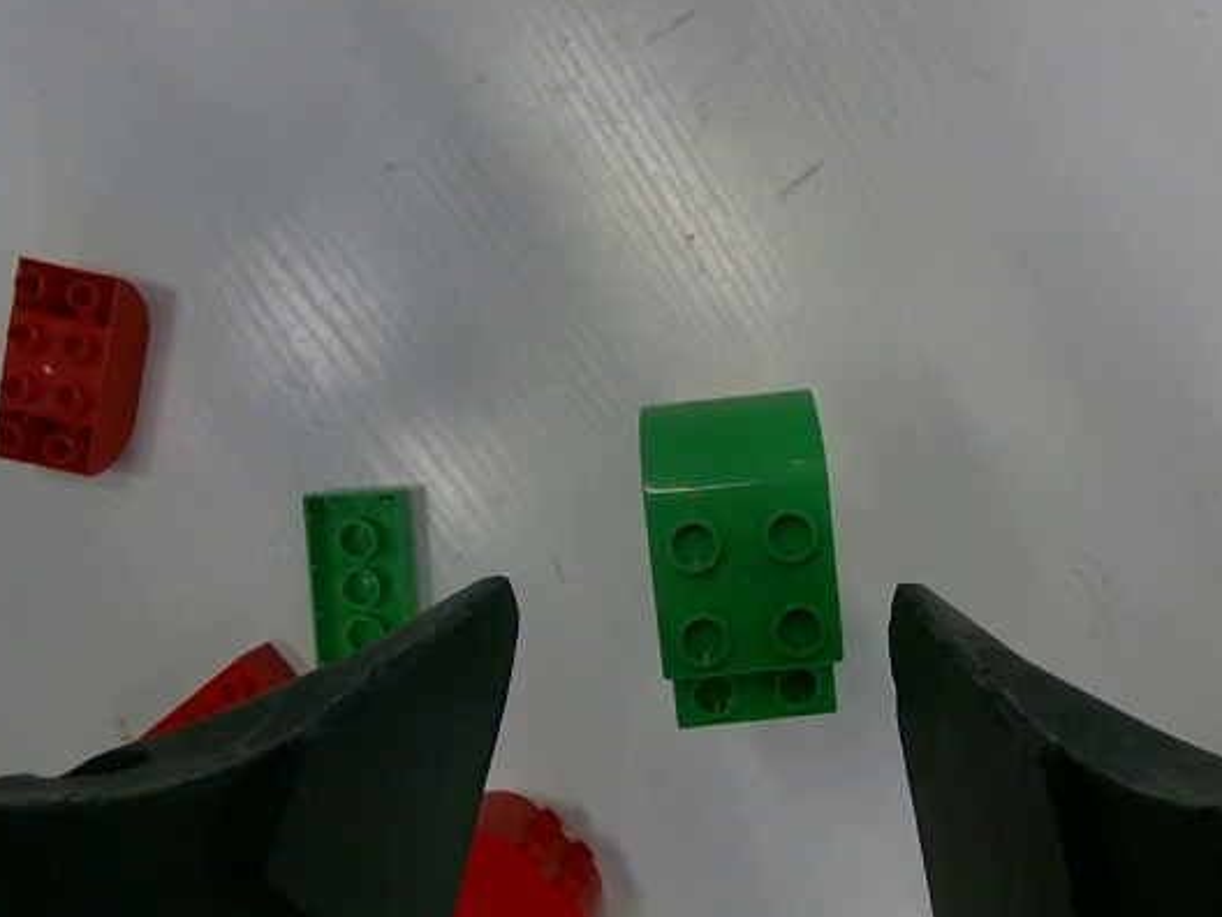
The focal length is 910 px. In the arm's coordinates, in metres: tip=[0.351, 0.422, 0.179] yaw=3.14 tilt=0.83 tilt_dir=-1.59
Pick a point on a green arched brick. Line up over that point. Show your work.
Green arched brick: pixel (741, 543)
Where the gripper would land: (699, 592)
Gap right in the image ≈ 0.007 m
Gap up in the image ≈ 0.009 m
Image right, in the arm's axes = (cos(yaw), sin(yaw)) = (cos(3.14), sin(3.14)) = (-1.000, 0.002)
Image up, in the arm's axes = (-sin(yaw), cos(yaw)) = (-0.002, -1.000)
Move = gap right × image right + gap up × image up = 0.007 × (-1.000, 0.002) + 0.009 × (-0.002, -1.000) = (-0.007, -0.009) m
Goal = tip + move = (0.351, 0.422) + (-0.007, -0.009) = (0.344, 0.413) m
Distance to move = √((-0.007)² + (-0.009)²) = 0.011 m
Lined up already (within 0.02 m)? 0.011 < 0.02, so yes
